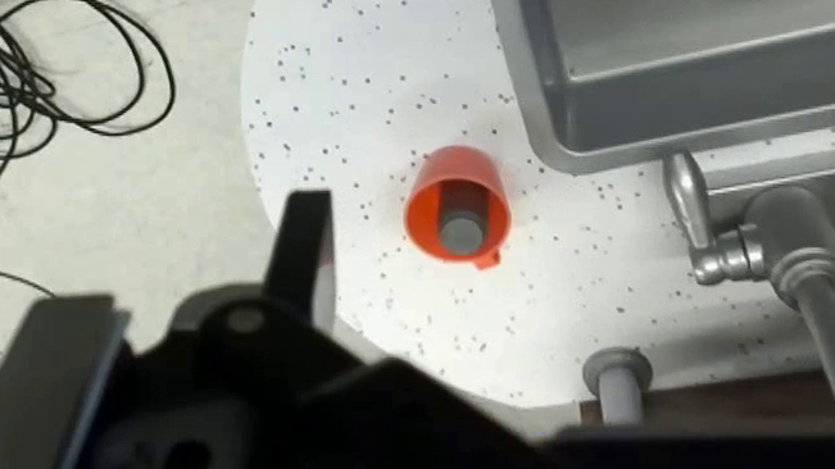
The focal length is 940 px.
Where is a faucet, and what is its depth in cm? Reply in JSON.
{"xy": [777, 246], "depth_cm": 46.9}
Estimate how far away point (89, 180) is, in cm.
127.8
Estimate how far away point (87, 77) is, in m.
1.20
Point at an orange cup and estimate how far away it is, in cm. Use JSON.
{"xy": [459, 218], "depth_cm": 48.8}
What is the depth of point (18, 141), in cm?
125.5
